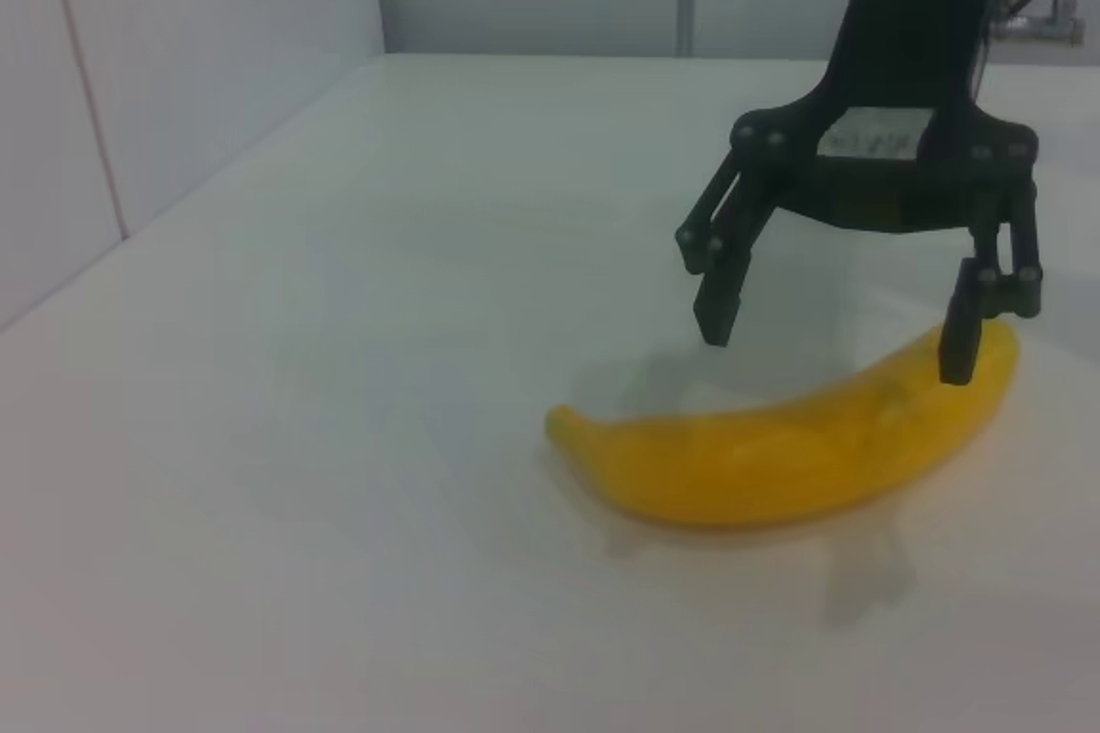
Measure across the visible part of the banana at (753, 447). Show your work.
Actual size ≈ 15.7 cm
Endpoints: (590, 482), (1003, 395)
Size in pixels = √((1003 − 590)² + (482 − 395)²) = 422 px
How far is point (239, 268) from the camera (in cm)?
59.5
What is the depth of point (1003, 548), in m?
0.368
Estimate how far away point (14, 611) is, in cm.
38.1
